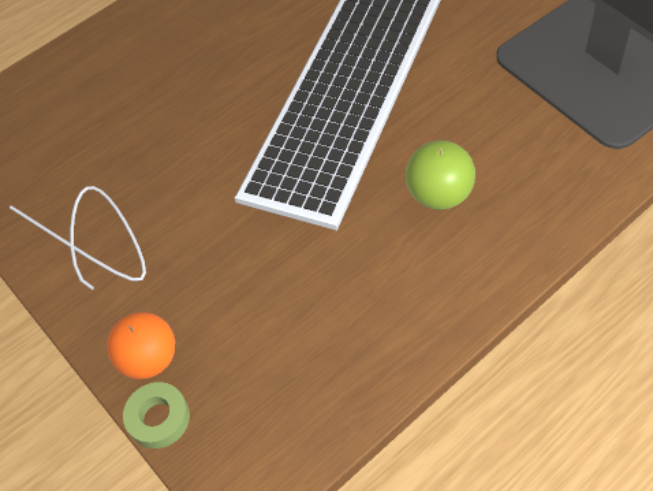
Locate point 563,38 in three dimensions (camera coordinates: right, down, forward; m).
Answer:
(0.308, -0.268, 1.123)

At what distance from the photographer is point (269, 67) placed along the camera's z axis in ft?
3.797

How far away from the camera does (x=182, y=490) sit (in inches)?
33.71

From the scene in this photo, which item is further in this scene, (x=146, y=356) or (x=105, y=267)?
(x=105, y=267)

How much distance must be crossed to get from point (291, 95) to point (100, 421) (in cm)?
85.2

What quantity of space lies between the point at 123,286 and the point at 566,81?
0.596 m

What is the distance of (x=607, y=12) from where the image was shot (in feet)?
3.393

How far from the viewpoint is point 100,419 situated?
65.23 inches

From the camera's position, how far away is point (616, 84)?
3.524 feet

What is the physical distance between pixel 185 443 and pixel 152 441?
1.36 inches

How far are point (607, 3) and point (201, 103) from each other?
51.5 centimetres

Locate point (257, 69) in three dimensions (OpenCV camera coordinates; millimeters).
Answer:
(-92, -235, 1158)

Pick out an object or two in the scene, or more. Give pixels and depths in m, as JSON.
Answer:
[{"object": "keyboard", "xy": [343, 97], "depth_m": 1.094}]

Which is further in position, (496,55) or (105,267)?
(496,55)

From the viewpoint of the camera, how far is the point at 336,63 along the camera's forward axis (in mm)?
1127

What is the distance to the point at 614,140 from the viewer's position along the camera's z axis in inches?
40.46

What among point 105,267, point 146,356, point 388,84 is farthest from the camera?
point 388,84

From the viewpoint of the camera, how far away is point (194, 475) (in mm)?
863
